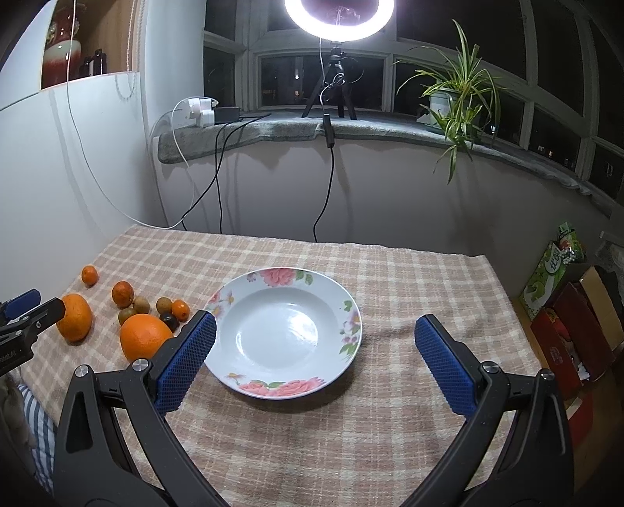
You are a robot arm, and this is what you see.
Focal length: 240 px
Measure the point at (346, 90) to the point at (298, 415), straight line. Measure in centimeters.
59.9 centimeters
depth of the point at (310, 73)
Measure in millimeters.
1016 millimeters
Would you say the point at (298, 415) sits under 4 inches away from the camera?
no
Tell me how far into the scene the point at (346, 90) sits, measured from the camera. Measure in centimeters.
46.9 centimeters
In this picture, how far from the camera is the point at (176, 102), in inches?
22.1 inches
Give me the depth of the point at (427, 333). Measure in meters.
0.094 meters
